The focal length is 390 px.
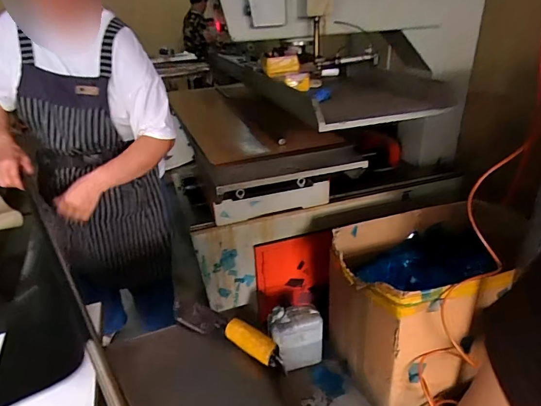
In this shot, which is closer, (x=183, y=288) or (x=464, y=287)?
(x=464, y=287)

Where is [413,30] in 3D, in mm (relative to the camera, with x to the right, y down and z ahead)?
(760, -920, 2067)

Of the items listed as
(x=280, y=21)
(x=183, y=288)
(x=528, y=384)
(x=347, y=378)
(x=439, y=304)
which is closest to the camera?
(x=528, y=384)

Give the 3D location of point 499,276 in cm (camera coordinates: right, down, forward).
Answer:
(68.1, 21.8, 115.1)

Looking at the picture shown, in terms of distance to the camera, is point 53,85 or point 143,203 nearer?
point 53,85

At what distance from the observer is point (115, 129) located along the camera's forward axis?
104.4 cm

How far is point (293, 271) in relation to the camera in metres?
1.689

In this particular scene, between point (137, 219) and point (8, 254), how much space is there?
1.308 meters

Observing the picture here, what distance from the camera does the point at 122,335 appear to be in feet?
5.702

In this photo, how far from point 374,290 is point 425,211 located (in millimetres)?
556

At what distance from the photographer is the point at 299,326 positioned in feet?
4.787

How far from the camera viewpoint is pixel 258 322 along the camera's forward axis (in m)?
1.716

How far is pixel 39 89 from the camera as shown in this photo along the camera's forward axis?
99.2 centimetres

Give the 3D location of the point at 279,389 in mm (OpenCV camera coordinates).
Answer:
(14, 285, 592)

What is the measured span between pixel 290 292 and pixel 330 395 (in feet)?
1.457

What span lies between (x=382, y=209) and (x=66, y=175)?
4.424 ft

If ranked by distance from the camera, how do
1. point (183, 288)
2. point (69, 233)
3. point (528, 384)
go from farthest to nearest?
point (183, 288) > point (69, 233) > point (528, 384)

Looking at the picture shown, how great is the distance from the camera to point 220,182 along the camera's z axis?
3.871ft

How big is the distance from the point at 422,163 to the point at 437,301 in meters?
1.464

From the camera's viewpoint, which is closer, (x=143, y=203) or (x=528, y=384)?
(x=528, y=384)

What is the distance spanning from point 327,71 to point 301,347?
1333mm

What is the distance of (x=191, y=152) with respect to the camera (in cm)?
154.6

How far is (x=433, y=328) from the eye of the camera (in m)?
1.167
